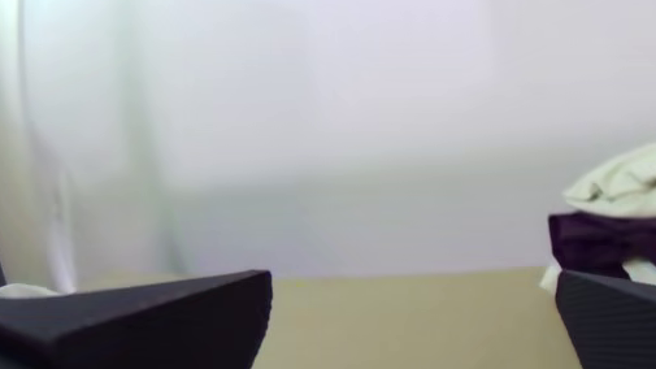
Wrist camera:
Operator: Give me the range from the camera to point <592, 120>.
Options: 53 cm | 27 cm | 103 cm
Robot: 53 cm
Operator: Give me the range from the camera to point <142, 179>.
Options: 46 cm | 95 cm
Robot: 95 cm
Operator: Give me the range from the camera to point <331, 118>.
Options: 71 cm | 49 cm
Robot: 71 cm
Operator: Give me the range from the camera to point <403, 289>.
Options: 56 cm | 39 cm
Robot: 56 cm
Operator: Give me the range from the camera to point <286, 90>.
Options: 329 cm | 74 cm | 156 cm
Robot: 74 cm
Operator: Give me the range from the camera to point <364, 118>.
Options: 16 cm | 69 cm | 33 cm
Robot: 69 cm
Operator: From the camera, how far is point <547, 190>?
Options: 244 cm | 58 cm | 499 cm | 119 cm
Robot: 58 cm
